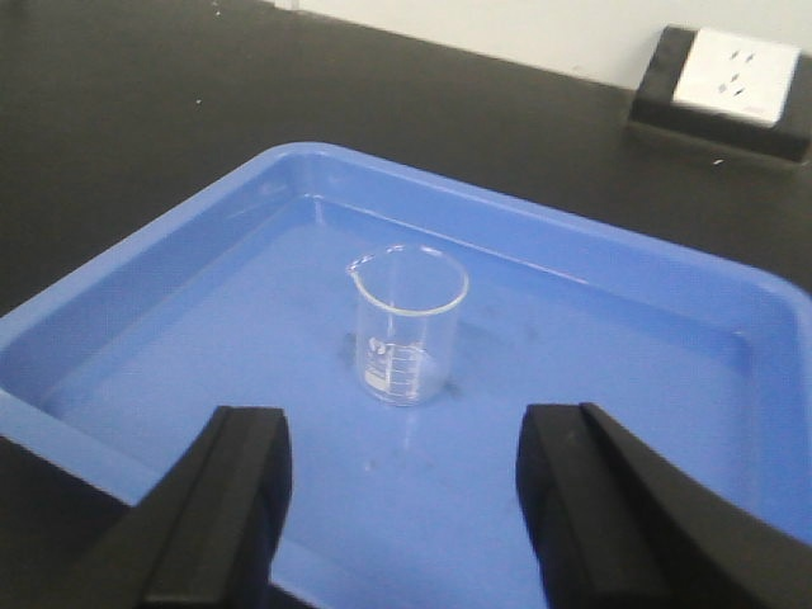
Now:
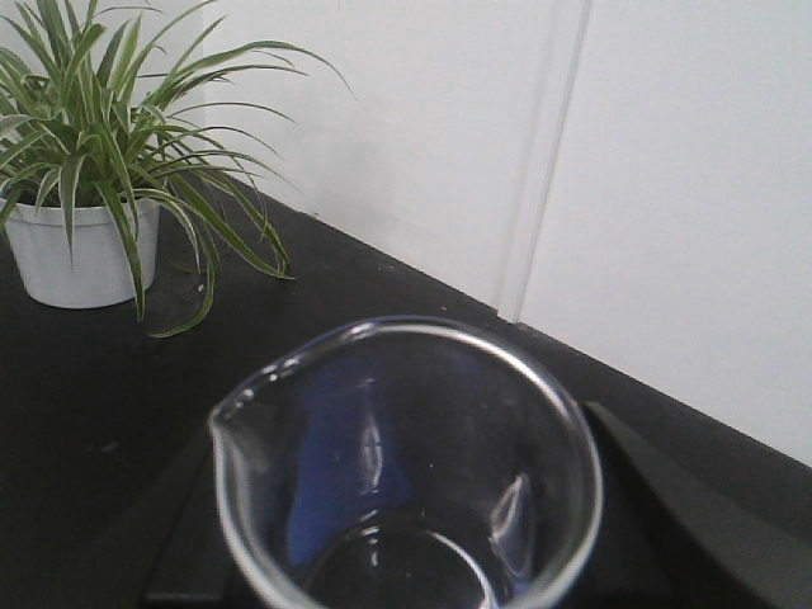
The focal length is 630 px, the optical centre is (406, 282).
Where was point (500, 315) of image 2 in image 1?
[277, 5]
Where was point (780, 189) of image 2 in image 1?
out of view
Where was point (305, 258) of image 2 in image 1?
out of view
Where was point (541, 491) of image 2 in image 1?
on the gripper
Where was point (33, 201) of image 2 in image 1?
out of view
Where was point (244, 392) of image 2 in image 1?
on the gripper
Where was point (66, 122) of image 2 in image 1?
out of view
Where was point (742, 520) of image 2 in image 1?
on the gripper
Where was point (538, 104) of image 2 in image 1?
out of view
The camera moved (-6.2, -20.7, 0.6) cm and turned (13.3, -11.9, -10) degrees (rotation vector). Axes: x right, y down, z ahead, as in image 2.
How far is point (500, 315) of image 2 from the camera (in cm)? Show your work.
Match in image 1: (277, 5)
Lens distortion: small
Corrected for the turn = (277, 5) rotated by (-13.3, 11.9, 10) degrees = (447, 163)
Shift in y = 163 − 315 = -152 px
Pixels from centre = 163 − 282 = -119 px
Depth = (focal length × move down − pixels from centre × move ahead) ÷ shift = (630 × (-20.7) − (-119) × 0.6) ÷ (-152) = (-13041 − (-71.4)) ÷ (-152) = -12969.6 ÷ (-152) = 85.3 cm
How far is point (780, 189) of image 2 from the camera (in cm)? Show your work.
Match in image 1: out of view, so can't triangulate
Estimated depth ≈ 60.3 cm
